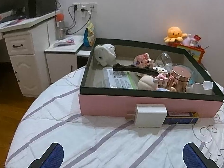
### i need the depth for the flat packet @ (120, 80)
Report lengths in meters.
0.272 meters

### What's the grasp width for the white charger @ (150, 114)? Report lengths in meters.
0.052 meters

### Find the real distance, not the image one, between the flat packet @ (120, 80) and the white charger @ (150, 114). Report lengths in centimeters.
9.1 centimeters

